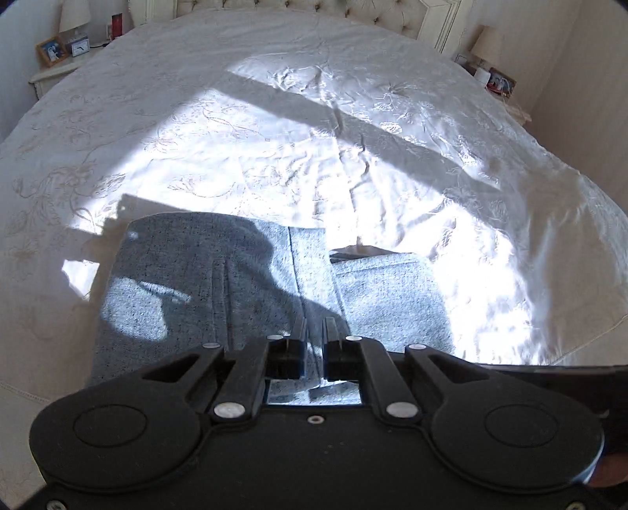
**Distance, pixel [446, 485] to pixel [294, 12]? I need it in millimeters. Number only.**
1593

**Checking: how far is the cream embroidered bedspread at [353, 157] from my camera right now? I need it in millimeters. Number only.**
502

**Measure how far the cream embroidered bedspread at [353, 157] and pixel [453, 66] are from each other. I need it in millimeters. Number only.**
1175

